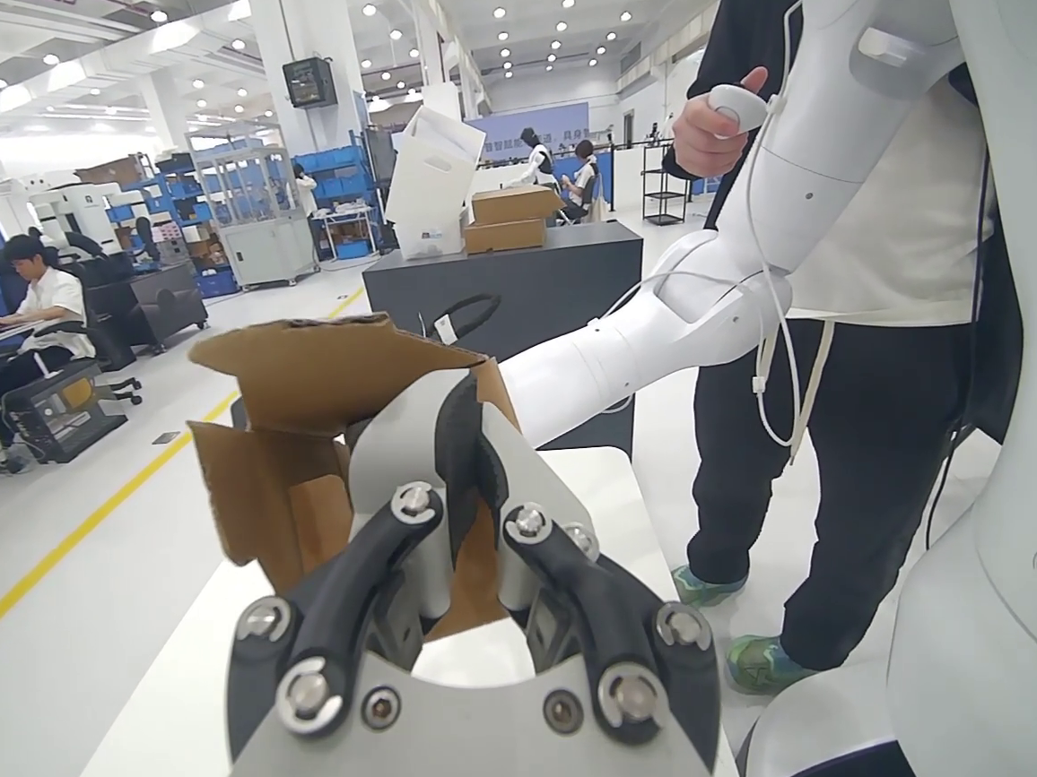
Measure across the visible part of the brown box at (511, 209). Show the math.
Physical size ≈ 15.1 cm
Edges: (509, 188), (515, 249)
Size in the image = √((515 - 509)² + (249 - 188)²) = 61 px
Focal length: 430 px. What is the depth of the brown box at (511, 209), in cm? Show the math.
Distance = focal length · physical size / size in the image = 430 · 15.1 / 61 = 106.4 cm
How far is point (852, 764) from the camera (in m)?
0.55
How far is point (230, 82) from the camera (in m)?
6.17
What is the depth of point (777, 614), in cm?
107.8
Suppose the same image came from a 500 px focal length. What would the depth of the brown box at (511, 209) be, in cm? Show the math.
Distance = focal length · physical size / size in the image = 500 · 15.1 / 61 = 123.8 cm
